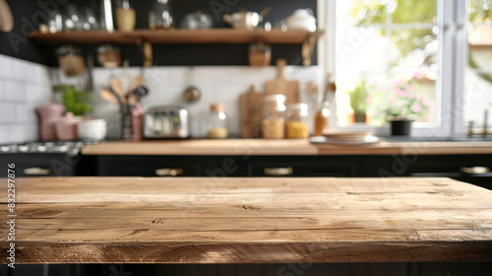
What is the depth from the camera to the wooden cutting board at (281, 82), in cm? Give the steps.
Opposite edges: (285, 60), (286, 103)
Real size parallel to the image plane: about 32.5 cm
Apparent size = sqrt((286 - 285)^2 + (103 - 60)^2) = 43 px
Focal length: about 340 px
Depth = focal length * real size / apparent size = 340 * 32.5 / 43 = 257.0 cm
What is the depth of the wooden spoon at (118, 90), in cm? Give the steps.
Opposite edges: (115, 77), (122, 103)
Real size parallel to the image plane: about 19.9 cm
Apparent size = sqrt((122 - 115)^2 + (103 - 77)^2) = 27 px
Depth = focal length * real size / apparent size = 340 * 19.9 / 27 = 250.6 cm
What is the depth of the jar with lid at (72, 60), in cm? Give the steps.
Opposite edges: (67, 45), (74, 76)
Real size parallel to the image plane: about 23.7 cm
Apparent size = sqrt((74 - 67)^2 + (76 - 45)^2) = 32 px
Depth = focal length * real size / apparent size = 340 * 23.7 / 32 = 251.8 cm
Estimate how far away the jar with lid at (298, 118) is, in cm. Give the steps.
Opposite edges: (296, 103), (296, 138)
Real size parallel to the image plane: about 24.5 cm
Apparent size = 138 - 103 = 35 px
Depth = focal length * real size / apparent size = 340 * 24.5 / 35 = 238.0 cm
